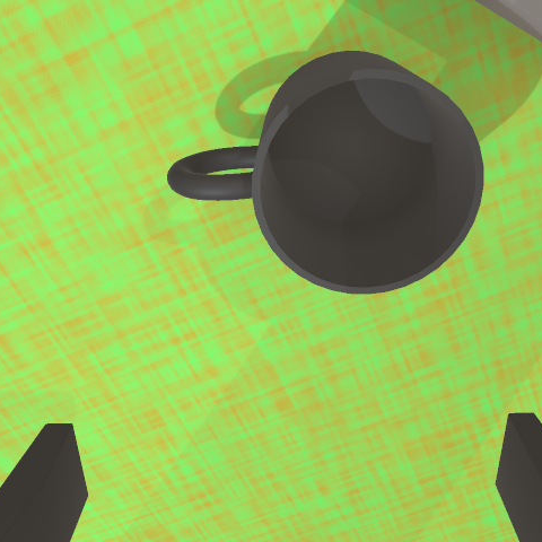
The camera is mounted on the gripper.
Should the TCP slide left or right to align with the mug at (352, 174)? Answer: Right.
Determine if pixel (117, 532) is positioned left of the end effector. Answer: Yes.
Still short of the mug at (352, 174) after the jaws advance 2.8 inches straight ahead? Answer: Yes.
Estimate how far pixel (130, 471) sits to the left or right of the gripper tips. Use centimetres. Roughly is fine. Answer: Left 10 centimetres.
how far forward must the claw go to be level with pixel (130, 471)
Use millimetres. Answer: Approximately 176 millimetres.
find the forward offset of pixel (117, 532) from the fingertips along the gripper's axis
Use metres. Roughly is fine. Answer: Approximately 0.18 metres.
